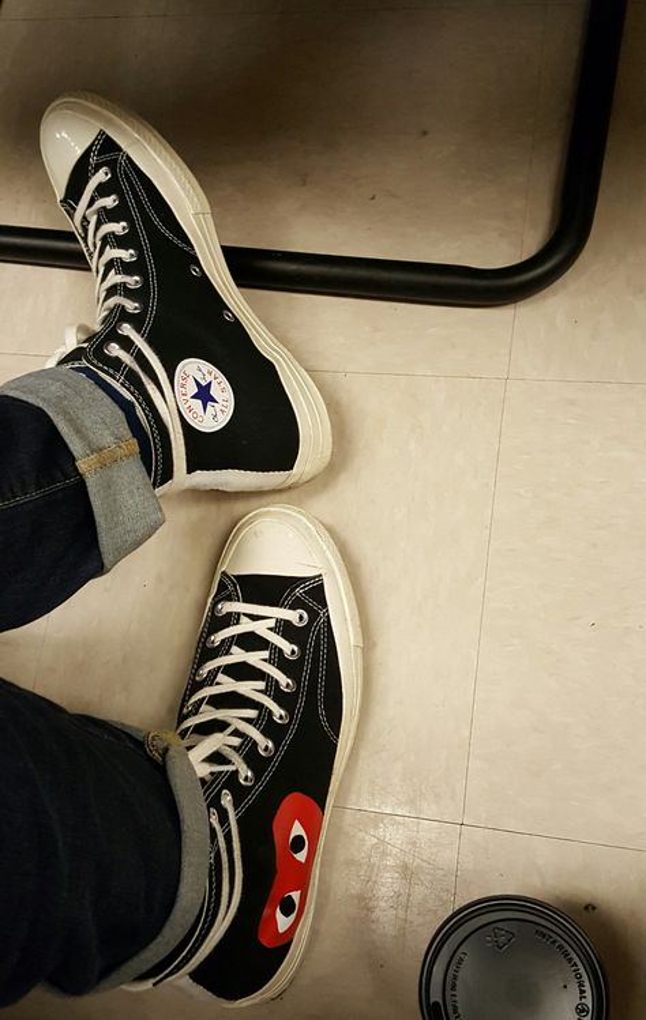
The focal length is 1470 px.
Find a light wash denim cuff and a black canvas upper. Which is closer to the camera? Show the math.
Light wash denim cuff: pixel (188, 857), depth ≈ 74.6 cm
Black canvas upper: pixel (273, 774), depth ≈ 84.5 cm
Depths: 74.6 < 84.5
Closer: light wash denim cuff
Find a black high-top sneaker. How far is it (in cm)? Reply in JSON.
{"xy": [266, 748], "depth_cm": 84.9}
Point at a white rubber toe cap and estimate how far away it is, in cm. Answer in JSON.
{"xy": [274, 545], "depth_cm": 88.6}
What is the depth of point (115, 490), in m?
0.750
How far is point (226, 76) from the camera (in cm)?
97.5
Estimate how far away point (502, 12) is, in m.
0.942
